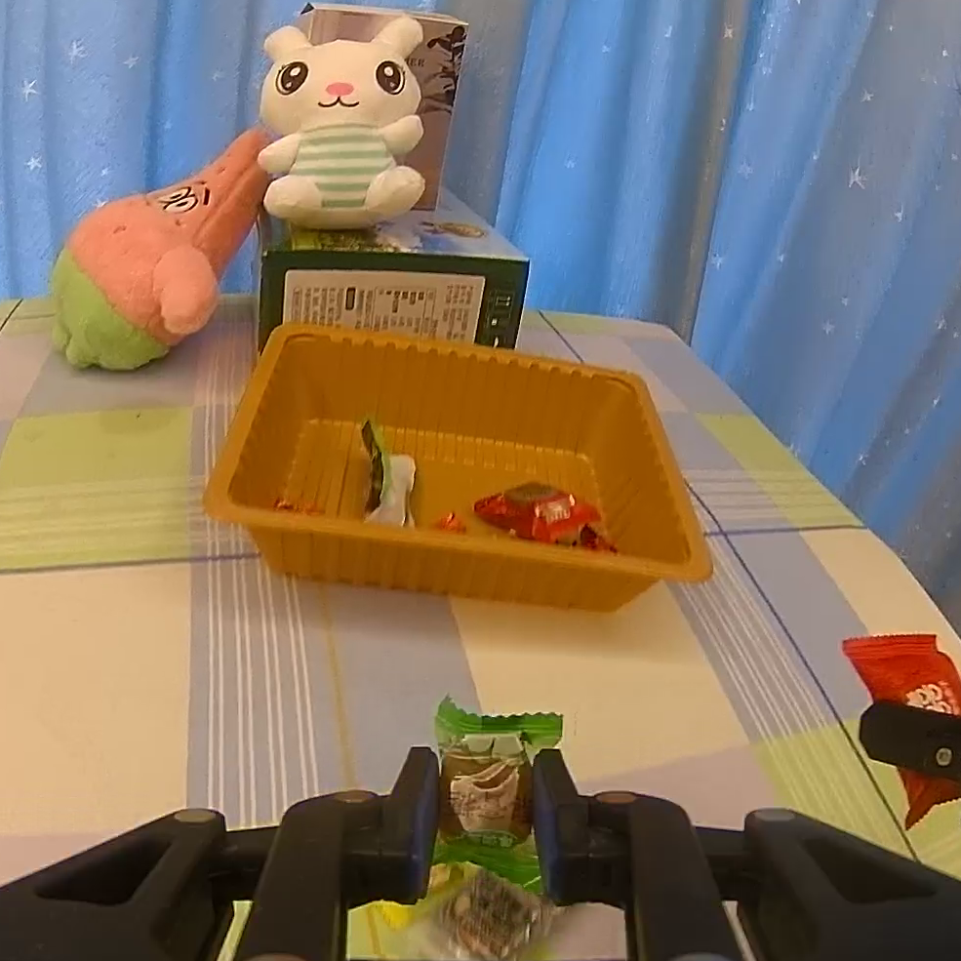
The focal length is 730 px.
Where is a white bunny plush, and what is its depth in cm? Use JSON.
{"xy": [342, 104], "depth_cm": 43.8}
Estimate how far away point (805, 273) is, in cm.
83.2
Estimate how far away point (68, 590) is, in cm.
36.7
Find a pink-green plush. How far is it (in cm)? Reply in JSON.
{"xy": [137, 276], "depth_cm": 48.5}
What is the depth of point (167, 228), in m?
0.504
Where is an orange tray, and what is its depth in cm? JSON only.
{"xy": [484, 421], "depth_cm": 52.9}
